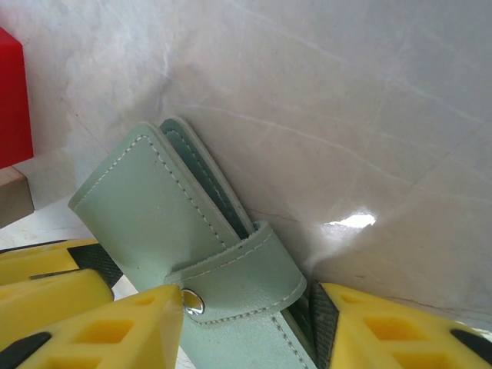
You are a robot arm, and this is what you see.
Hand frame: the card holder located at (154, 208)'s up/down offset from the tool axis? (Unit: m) Up: 0.024 m
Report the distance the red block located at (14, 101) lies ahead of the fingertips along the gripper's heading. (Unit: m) Around 0.067 m
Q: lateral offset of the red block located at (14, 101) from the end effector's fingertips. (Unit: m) Left: 0.103 m
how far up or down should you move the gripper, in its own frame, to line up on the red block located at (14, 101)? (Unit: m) Up: 0.048 m
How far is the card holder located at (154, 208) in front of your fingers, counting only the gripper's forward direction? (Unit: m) Around 0.014 m
